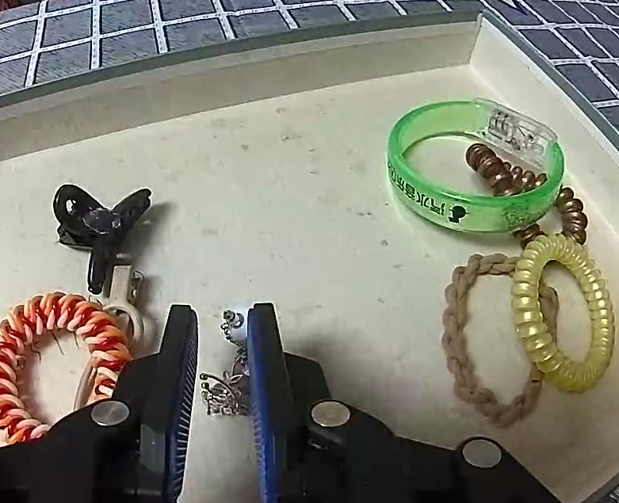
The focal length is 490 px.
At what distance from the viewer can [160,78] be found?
0.635 feet

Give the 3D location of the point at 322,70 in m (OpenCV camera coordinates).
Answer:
(0.008, -0.086, 0.224)

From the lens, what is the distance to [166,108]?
20.5cm

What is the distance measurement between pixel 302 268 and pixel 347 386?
0.045 meters

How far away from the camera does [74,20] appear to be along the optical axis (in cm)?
26.4

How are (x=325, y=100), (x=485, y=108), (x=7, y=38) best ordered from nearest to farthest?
(x=485, y=108), (x=325, y=100), (x=7, y=38)

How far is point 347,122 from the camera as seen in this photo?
0.218 m

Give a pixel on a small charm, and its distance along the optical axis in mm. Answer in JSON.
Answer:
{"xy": [227, 378], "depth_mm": 146}

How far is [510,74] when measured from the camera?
0.768 ft

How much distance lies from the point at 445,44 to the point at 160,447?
0.787ft

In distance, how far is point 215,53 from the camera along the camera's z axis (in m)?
0.198

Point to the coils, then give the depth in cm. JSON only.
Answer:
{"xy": [564, 326], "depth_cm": 16.7}

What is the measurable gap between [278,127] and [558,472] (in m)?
0.179

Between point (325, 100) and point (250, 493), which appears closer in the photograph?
point (250, 493)

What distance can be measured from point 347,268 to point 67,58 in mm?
203

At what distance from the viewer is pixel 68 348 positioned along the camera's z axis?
0.145m

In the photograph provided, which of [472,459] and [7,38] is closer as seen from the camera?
[472,459]

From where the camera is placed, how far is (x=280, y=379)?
0.309 feet

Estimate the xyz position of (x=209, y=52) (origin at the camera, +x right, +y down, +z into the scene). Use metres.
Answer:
(-0.042, -0.086, 0.197)

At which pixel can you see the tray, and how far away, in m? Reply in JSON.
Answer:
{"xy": [325, 194], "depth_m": 0.191}
